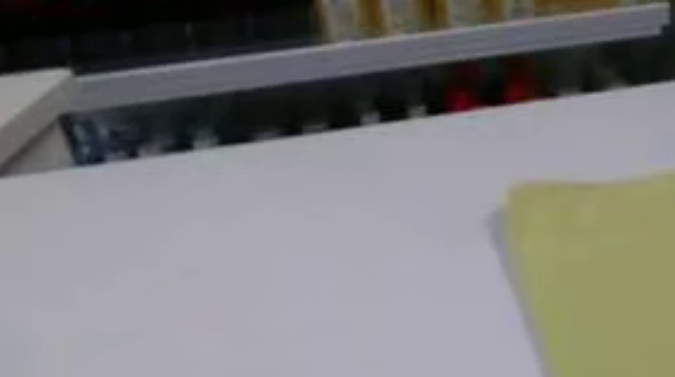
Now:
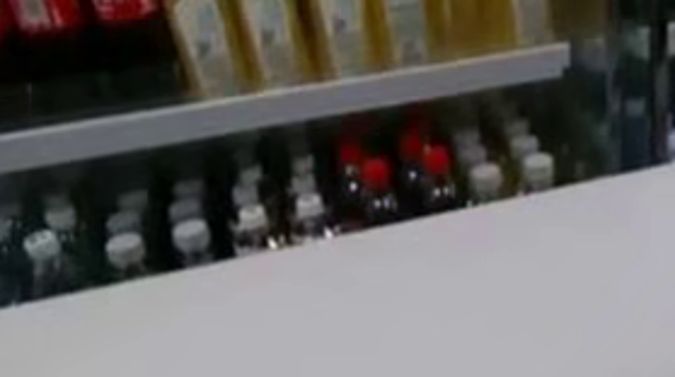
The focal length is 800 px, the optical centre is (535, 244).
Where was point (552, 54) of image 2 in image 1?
[652, 12]
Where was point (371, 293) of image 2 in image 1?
[458, 153]
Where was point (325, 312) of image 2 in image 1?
[419, 164]
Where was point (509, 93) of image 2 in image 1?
[610, 49]
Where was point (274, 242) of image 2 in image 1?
hidden
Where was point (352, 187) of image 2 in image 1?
hidden
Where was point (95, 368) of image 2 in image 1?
[237, 193]
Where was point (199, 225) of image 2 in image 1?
hidden
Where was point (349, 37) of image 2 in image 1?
out of view
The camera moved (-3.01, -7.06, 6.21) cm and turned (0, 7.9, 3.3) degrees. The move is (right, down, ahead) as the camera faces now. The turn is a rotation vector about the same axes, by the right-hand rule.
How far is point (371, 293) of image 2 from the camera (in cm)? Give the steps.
Same point in image 1: (458, 153)
Lens distortion: small
Corrected for the turn = (458, 153) rotated by (0, -7.9, -3.3) degrees = (339, 159)
Shift in y = 159 - 293 = -134 px
Pixels from centre = 159 - 244 = -85 px
Depth = (focal length × move down - pixels from centre × move ahead) / shift = (800 × (-7.06) - (-85) × 6.21) / (-134) = (-5648 - (-527.85)) / (-134) = -5120.15 / (-134) = 38.2 cm
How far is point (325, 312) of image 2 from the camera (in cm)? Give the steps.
Same point in image 1: (419, 164)
Lens distortion: small
Corrected for the turn = (419, 164) rotated by (0, -7.9, -3.3) degrees = (299, 172)
Shift in y = 172 - 312 = -140 px
Pixels from centre = 172 - 244 = -72 px
Depth = (focal length × move down - pixels from centre × move ahead) / shift = (800 × (-7.06) - (-72) × 6.21) / (-140) = (-5648 - (-447.12)) / (-140) = -5200.88 / (-140) = 37.1 cm
